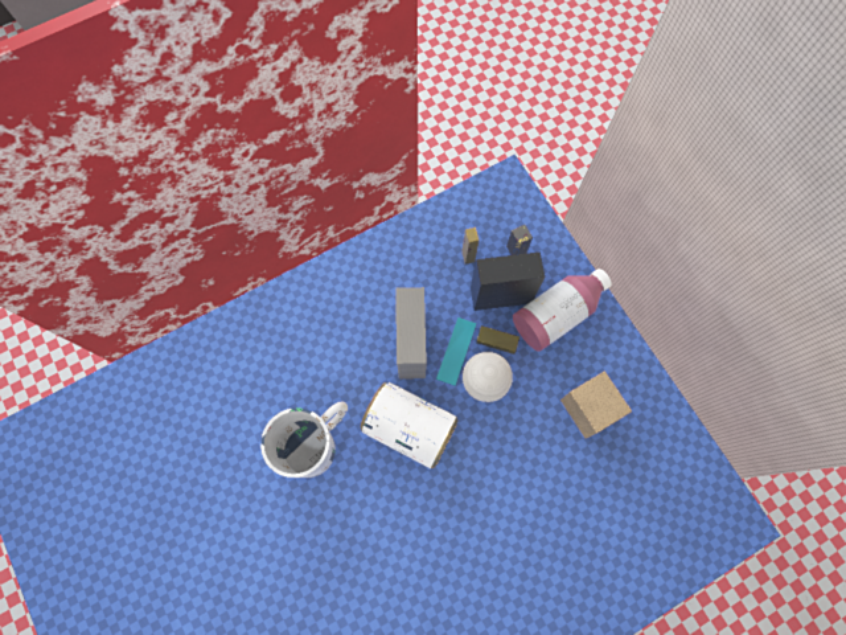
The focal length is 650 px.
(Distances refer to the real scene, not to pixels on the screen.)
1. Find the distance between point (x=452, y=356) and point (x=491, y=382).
3.6 inches.
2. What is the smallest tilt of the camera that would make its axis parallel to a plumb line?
17°.
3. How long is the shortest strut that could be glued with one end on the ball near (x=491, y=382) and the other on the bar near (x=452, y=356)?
0.6 inches.
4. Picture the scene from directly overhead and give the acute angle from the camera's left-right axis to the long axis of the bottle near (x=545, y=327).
36°.
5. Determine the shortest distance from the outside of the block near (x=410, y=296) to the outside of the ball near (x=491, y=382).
2.0 inches.
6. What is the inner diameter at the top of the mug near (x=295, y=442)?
2.9 inches.
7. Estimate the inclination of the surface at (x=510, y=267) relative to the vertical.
90°.
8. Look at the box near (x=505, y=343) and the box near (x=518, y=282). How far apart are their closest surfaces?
1.0 inches.
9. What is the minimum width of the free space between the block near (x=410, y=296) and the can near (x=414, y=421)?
0.7 inches.
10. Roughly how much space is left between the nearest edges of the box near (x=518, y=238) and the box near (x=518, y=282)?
1.4 inches.
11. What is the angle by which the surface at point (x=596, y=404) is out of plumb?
90°.
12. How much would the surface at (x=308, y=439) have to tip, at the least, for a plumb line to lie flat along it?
90°.
